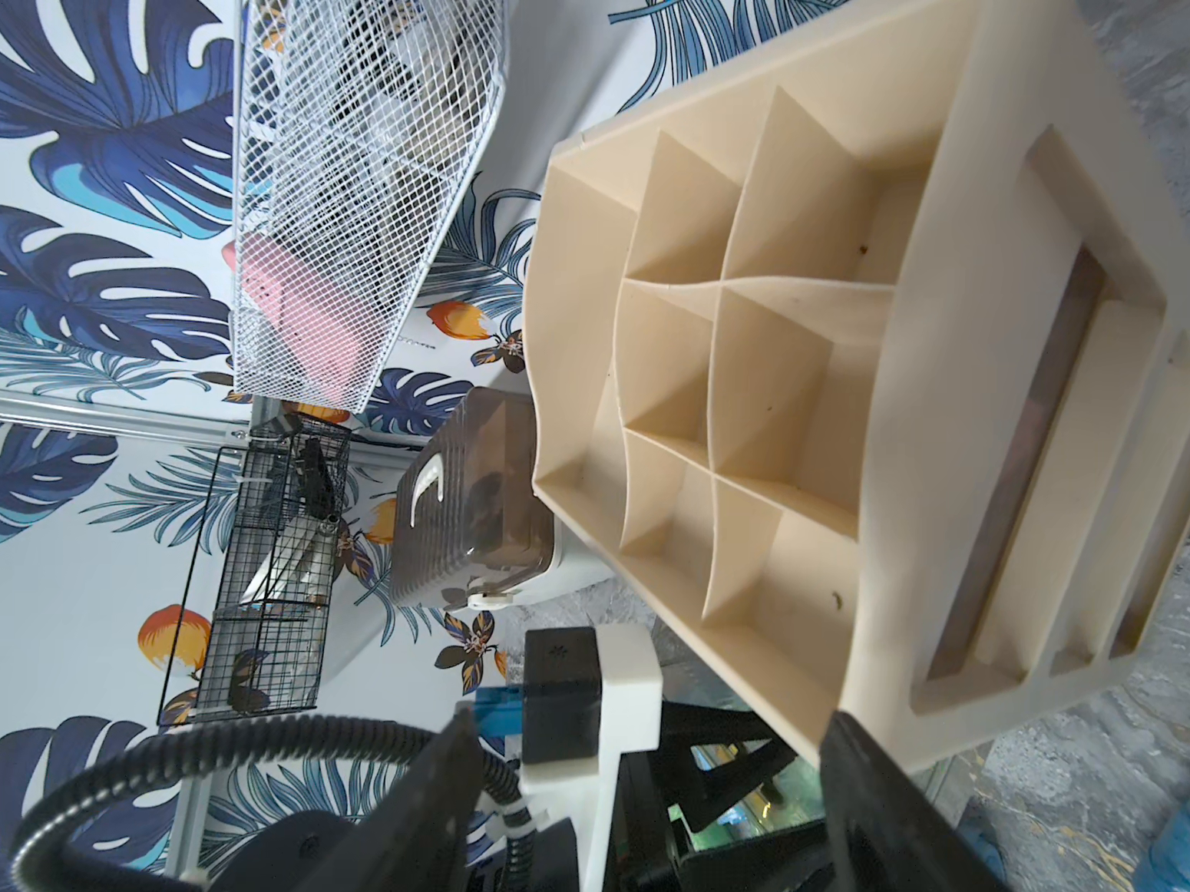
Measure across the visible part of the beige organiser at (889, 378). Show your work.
Actual size ~ 21.0 cm
Edges: (724, 65), (1029, 718)
Size in the image = sqrt((1029 - 724)**2 + (718 - 65)**2) = 721 px
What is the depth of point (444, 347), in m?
0.699
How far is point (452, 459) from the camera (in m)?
0.538
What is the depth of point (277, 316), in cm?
38.8
